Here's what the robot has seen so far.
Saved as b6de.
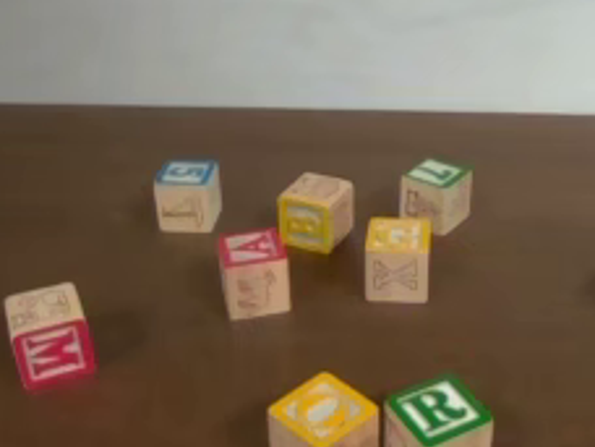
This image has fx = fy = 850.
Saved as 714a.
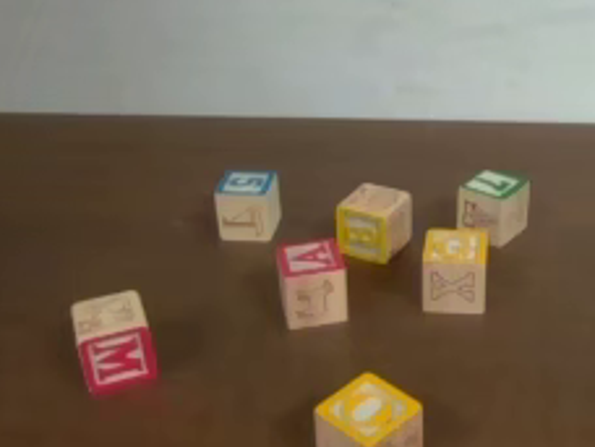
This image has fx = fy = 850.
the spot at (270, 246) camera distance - 49.0 centimetres
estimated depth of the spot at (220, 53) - 63.7 centimetres
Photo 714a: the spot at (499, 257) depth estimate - 45.9 centimetres
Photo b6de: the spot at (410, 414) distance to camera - 31.0 centimetres
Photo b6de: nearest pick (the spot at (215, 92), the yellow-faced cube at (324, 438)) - the yellow-faced cube at (324, 438)
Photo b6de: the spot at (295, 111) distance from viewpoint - 64.1 centimetres
